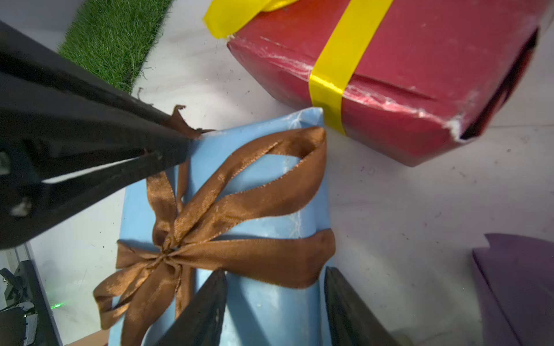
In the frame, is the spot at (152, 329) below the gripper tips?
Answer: Yes.
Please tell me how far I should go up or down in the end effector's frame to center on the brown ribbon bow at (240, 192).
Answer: Move 3.7 centimetres up.
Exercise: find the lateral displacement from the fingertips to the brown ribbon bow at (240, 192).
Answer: Close to 1.7 centimetres left.
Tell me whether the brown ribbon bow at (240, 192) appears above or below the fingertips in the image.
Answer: The brown ribbon bow at (240, 192) appears above the fingertips in the image.
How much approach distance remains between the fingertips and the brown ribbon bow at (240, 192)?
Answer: About 1.6 centimetres.
